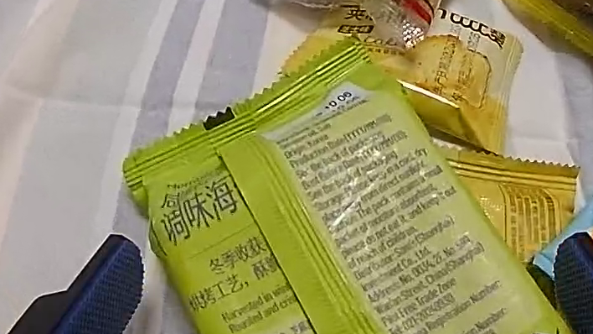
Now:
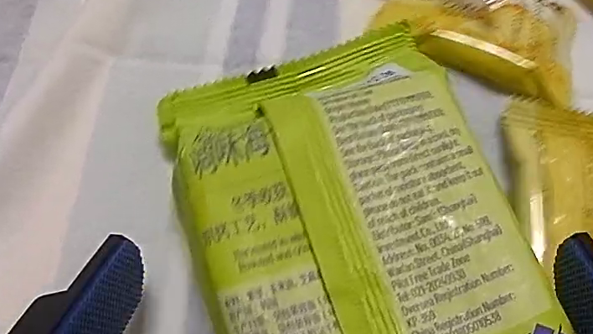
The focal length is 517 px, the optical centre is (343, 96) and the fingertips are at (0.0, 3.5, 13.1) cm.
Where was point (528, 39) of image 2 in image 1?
[458, 73]
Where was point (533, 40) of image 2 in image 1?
[464, 75]
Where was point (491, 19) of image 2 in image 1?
[413, 55]
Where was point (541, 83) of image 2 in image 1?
[467, 123]
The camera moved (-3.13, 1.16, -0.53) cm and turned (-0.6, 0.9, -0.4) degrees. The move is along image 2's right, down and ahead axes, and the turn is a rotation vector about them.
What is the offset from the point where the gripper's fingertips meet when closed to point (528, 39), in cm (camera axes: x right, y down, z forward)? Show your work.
Match in image 1: (458, 73)
Lens distortion: too large to triangulate
Depth by eye ≈ 17.6 cm
Right of the camera ≈ 6.6 cm
Down from the camera ≈ -2.0 cm
Offset = (right, down, depth) - fingertips = (6.6, -2.0, 17.6) - (0.0, 3.5, 13.1) = (6.6, -5.5, 4.5) cm
Between the fingers? no
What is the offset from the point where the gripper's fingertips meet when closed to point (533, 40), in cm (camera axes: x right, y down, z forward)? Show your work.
Match in image 1: (464, 75)
Lens distortion: too large to triangulate
Depth by eye ≈ 17.6 cm
Right of the camera ≈ 6.8 cm
Down from the camera ≈ -2.0 cm
Offset = (right, down, depth) - fingertips = (6.8, -2.0, 17.6) - (0.0, 3.5, 13.1) = (6.8, -5.5, 4.5) cm
Between the fingers? no
